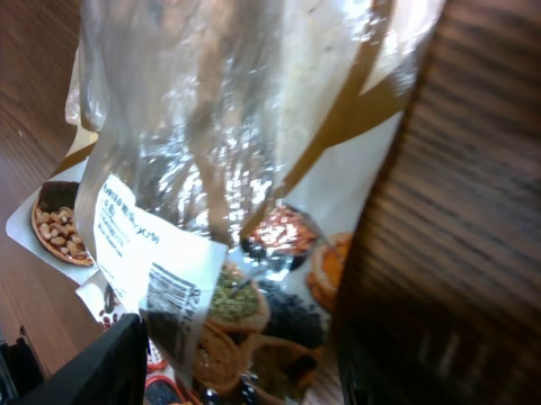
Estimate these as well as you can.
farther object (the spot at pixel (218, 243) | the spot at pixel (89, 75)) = The spot at pixel (89, 75).
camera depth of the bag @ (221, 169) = 80 millimetres.
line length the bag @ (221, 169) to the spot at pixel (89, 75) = 72 millimetres.
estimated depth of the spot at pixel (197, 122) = 83 millimetres.
